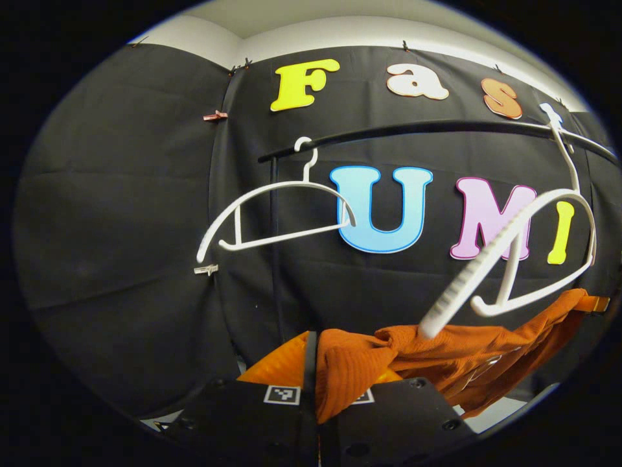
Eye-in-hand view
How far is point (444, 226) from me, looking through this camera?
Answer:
approx. 58.5 centimetres
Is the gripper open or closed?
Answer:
Closed, holding orange fabric
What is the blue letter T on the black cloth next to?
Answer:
The blue letter is a U, not a T, and it is next to a pink M.
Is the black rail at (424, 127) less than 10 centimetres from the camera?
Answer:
no
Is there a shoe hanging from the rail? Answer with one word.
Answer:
No
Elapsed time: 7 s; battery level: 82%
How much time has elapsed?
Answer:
7 s
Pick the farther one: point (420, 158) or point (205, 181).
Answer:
point (205, 181)
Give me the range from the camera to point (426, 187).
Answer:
approx. 58.6 centimetres
